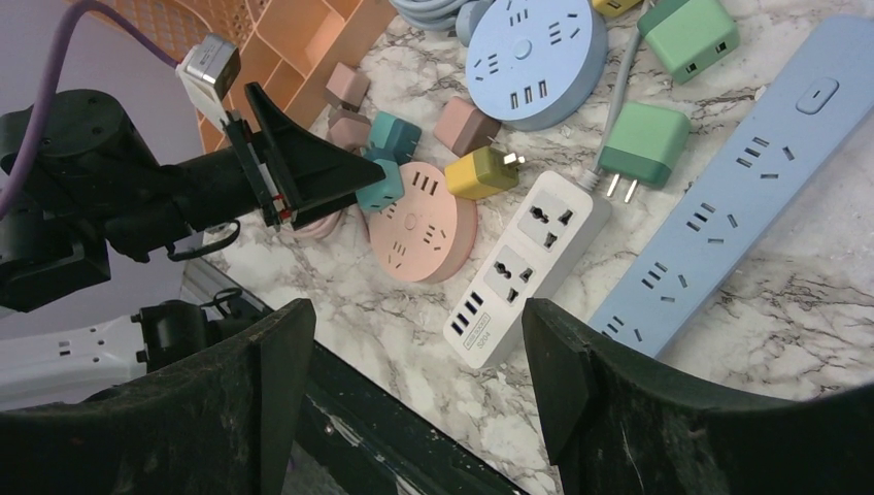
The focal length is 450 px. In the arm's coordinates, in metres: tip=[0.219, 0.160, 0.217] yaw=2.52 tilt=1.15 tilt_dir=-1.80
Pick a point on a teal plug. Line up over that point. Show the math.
Teal plug: at (383, 191)
Going straight down, the gripper lands at: (611, 304)
Error right in the image ≈ -0.183 m
Error up in the image ≈ 0.100 m
Image right, in the arm's axes = (cos(yaw), sin(yaw)) = (cos(2.52), sin(2.52)) = (-0.813, 0.582)
Image up, in the arm's axes = (-sin(yaw), cos(yaw)) = (-0.582, -0.813)
Move = error right × image right + error up × image up = -0.183 × (-0.813, 0.582) + 0.100 × (-0.582, -0.813) = (0.091, -0.188) m
New position = tip + move = (0.219, 0.160) + (0.091, -0.188) = (0.310, -0.028) m
Distance to move = √(0.091² + (-0.188)²) = 0.209 m
Already lined up (within 0.02 m)? 0.209 ≥ 0.02, so no
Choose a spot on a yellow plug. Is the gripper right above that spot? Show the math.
Yellow plug: at (483, 174)
Going straight down, the gripper lands at: (611, 304)
Error right in the image ≈ -0.083 m
Error up in the image ≈ 0.098 m
Image right, in the arm's axes = (cos(yaw), sin(yaw)) = (cos(2.52), sin(2.52)) = (-0.813, 0.582)
Image up, in the arm's axes = (-sin(yaw), cos(yaw)) = (-0.582, -0.813)
Move = error right × image right + error up × image up = -0.083 × (-0.813, 0.582) + 0.098 × (-0.582, -0.813) = (0.010, -0.128) m
New position = tip + move = (0.219, 0.160) + (0.010, -0.128) = (0.229, 0.032) m
Distance to move = √(0.010² + (-0.128)²) = 0.128 m
Lined up (within 0.02 m)? 0.128 ≥ 0.02, so no
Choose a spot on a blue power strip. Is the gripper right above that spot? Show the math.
Blue power strip: at (814, 105)
Going straight down, the gripper lands at: (611, 304)
Error right in the image ≈ 0.109 m
Error up in the image ≈ 0.098 m
Image right, in the arm's axes = (cos(yaw), sin(yaw)) = (cos(2.52), sin(2.52)) = (-0.813, 0.582)
Image up, in the arm's axes = (-sin(yaw), cos(yaw)) = (-0.582, -0.813)
Move = error right × image right + error up × image up = 0.109 × (-0.813, 0.582) + 0.098 × (-0.582, -0.813) = (-0.146, -0.016) m
New position = tip + move = (0.219, 0.160) + (-0.146, -0.016) = (0.073, 0.144) m
Distance to move = √((-0.146)² + (-0.016)²) = 0.147 m
Lined up (within 0.02 m)? 0.147 ≥ 0.02, so no
